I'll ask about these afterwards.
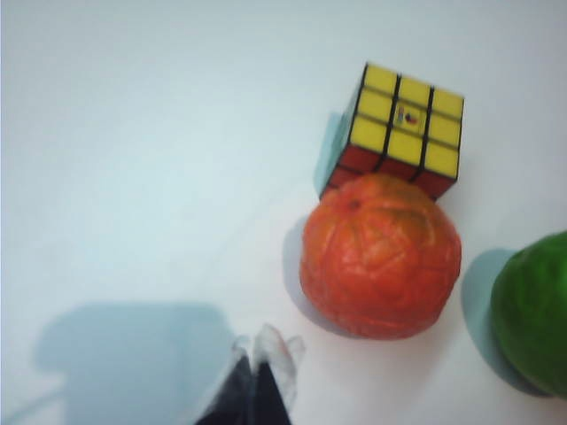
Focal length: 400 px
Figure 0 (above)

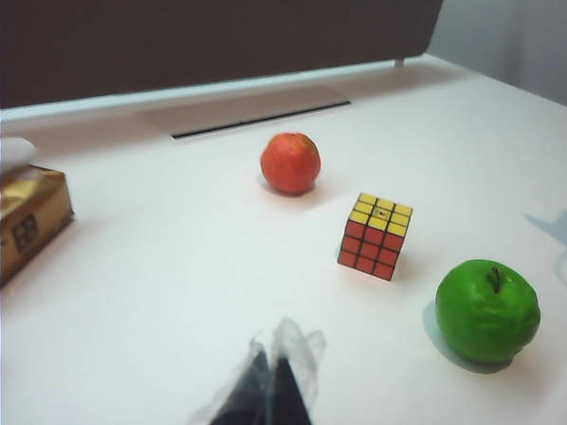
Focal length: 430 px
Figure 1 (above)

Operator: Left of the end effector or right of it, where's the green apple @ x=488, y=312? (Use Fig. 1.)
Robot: Right, as far as I can tell.
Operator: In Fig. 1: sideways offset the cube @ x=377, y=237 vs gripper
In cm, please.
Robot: 7 centimeters right, more or less.
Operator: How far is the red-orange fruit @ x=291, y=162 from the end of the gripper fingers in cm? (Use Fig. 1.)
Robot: Distance is 41 centimeters.
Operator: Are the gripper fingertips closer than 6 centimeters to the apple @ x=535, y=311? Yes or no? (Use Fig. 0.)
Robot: No.
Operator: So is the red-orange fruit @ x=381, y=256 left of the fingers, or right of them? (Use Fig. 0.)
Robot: For the red-orange fruit @ x=381, y=256, it's right.
